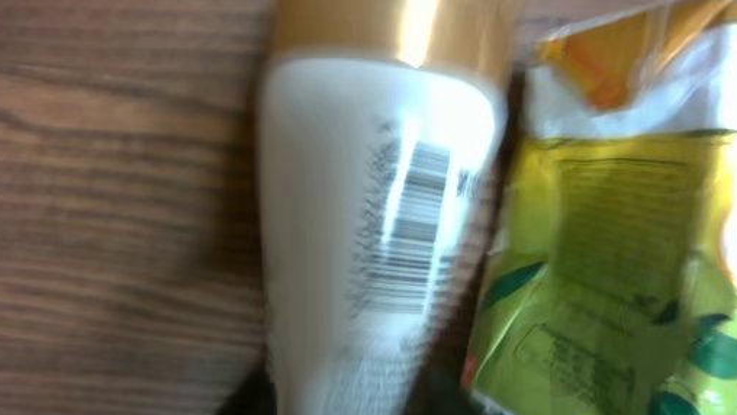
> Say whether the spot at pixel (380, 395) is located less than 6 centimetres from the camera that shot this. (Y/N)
N
